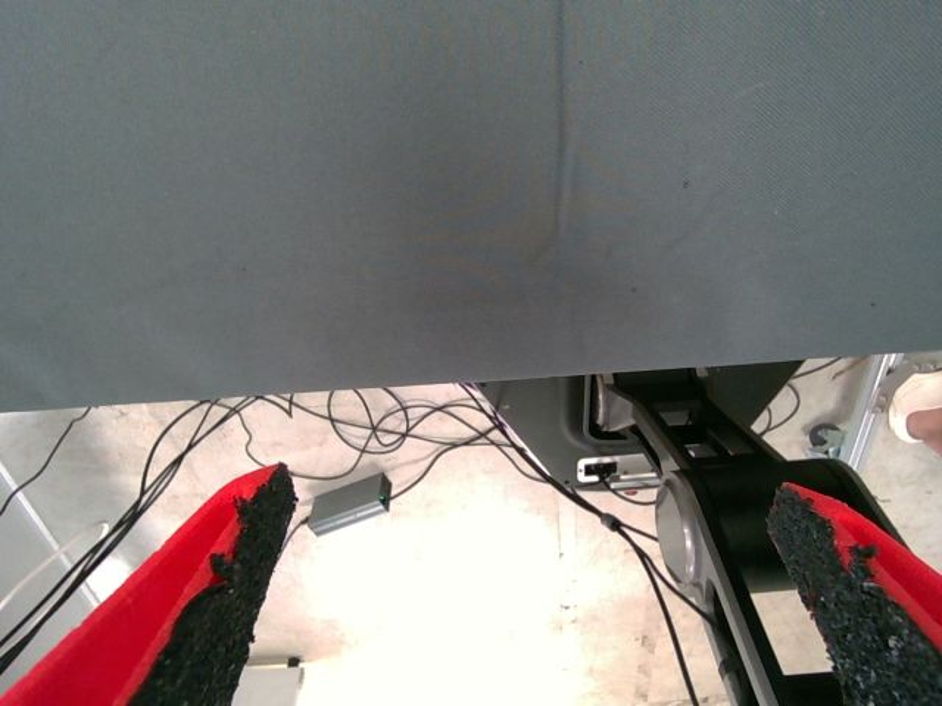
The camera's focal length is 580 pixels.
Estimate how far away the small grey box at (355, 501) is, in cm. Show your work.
Physical size ≈ 22.0 cm
Opposite edges: (309, 518), (391, 489)
Apparent size = √((391 − 309)² + (518 − 489)²) = 87 px
Depth = focal length × physical size ÷ apparent size = 580 × 22.0 ÷ 87 = 146.7 cm
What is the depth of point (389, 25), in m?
0.184
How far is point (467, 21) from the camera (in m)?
0.184
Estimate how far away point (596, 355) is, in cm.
25.3
